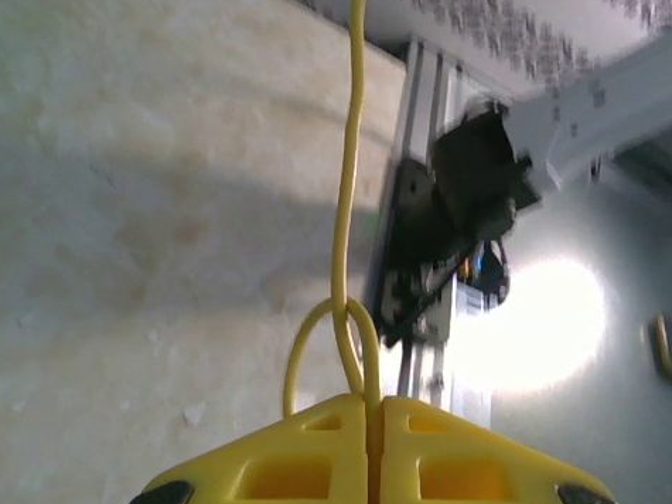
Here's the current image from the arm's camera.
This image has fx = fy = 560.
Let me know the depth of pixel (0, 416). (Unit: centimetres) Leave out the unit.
31.8
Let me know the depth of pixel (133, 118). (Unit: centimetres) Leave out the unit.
44.8
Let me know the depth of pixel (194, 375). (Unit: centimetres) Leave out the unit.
37.5
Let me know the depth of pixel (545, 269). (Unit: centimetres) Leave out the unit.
59.7
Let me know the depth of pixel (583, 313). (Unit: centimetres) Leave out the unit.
59.1
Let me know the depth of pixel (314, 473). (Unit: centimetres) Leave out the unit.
7.4
